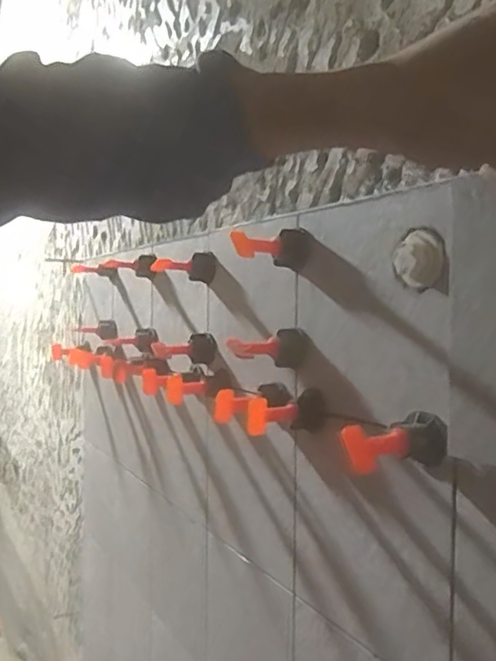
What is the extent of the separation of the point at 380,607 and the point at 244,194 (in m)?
0.366

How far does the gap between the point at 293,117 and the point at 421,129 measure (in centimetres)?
6.5

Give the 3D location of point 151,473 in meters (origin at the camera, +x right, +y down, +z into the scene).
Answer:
(-0.118, 0.174, 0.707)

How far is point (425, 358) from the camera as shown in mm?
341

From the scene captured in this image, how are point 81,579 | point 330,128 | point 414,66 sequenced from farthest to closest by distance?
point 81,579 → point 330,128 → point 414,66

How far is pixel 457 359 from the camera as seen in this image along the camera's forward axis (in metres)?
0.313

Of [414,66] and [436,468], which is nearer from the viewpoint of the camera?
[414,66]

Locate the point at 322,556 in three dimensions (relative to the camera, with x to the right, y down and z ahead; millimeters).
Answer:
(54, 165, 428)

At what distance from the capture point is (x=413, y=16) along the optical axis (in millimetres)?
371

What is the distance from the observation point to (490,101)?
25.2 centimetres

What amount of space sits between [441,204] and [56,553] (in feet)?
3.865

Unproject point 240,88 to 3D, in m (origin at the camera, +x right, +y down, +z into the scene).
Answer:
(-0.004, -0.125, 0.297)

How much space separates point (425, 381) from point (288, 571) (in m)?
0.220

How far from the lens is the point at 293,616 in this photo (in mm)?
459

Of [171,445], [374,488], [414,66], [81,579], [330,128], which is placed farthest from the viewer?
[81,579]

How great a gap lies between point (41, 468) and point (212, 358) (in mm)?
941

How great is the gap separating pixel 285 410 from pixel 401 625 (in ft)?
0.500

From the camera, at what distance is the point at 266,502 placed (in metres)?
0.490

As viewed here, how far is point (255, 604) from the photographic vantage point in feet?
1.667

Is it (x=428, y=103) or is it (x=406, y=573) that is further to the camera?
(x=406, y=573)

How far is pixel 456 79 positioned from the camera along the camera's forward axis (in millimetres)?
251

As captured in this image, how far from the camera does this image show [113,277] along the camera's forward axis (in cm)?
80.9

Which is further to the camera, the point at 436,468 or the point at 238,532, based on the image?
the point at 238,532
